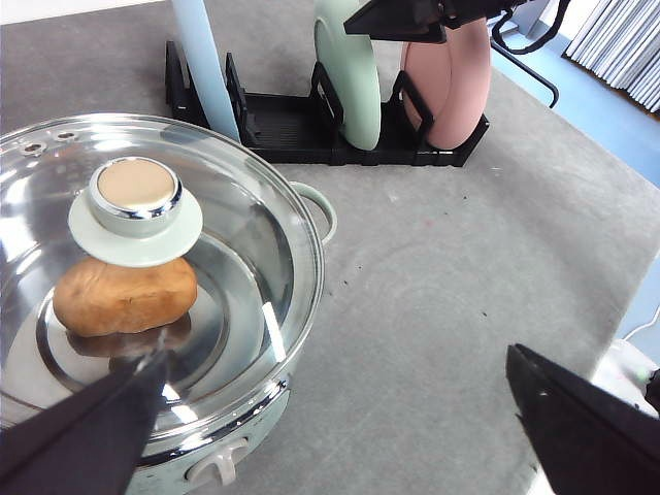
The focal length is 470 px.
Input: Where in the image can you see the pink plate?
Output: (x=453, y=89)
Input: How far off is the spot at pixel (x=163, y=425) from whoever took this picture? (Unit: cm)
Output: 10.2 centimeters
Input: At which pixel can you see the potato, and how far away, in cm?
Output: (x=123, y=296), 32.0 centimeters
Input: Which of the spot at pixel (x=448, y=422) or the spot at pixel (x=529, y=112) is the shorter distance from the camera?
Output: the spot at pixel (x=448, y=422)
